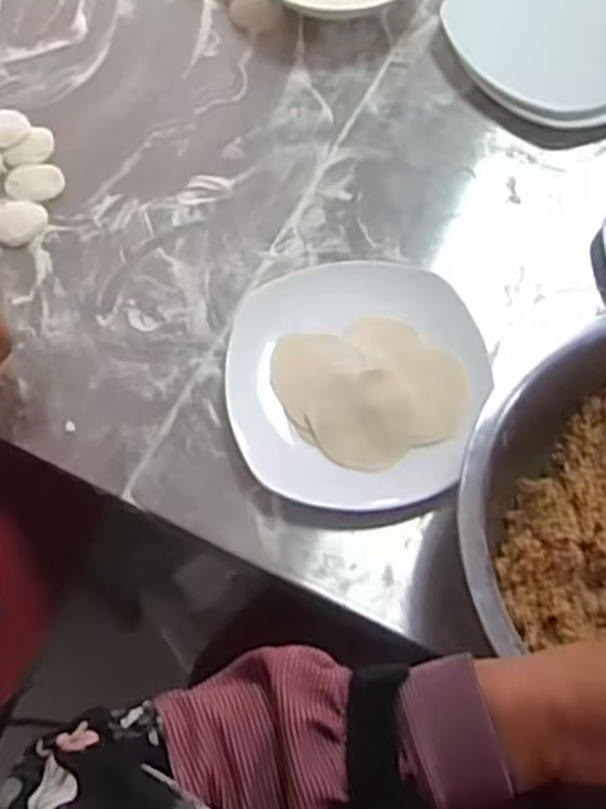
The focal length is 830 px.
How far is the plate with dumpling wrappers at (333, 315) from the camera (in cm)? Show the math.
Endpoints: (222, 387), (493, 387)
True span ≈ 19.2 cm
Apparent span = 493 - 222 = 271 px
Depth = focal length · true span / apparent span = 830 · 19.2 / 271 = 58.8 cm
